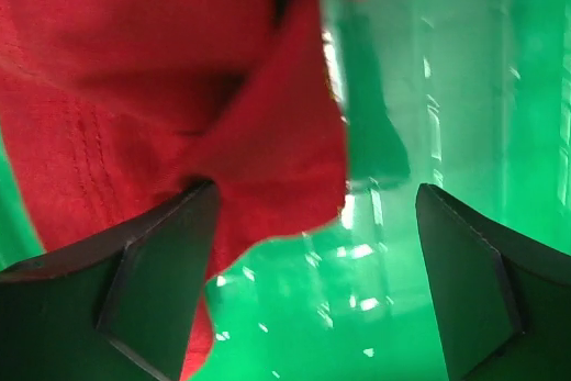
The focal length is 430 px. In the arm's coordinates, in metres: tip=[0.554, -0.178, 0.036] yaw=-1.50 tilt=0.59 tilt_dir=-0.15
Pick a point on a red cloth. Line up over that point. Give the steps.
Red cloth: at (135, 64)
Where the gripper would land: (313, 189)
Gap right in the picture: about -0.048 m
Gap up in the picture: about 0.046 m
Picture right, in the arm's axes = (cos(yaw), sin(yaw)) = (cos(-1.50), sin(-1.50)) = (0.071, -0.997)
Picture up, in the arm's axes = (-sin(yaw), cos(yaw)) = (0.997, 0.071)
Move = gap right * picture right + gap up * picture up = -0.048 * (0.071, -0.997) + 0.046 * (0.997, 0.071) = (0.042, 0.051) m
New position = tip + move = (0.554, -0.178) + (0.042, 0.051) = (0.596, -0.127) m
Length of the move = sqrt(0.042^2 + 0.051^2) = 0.066 m
Already lined up (within 0.02 m)? 0.066 >= 0.02, so no
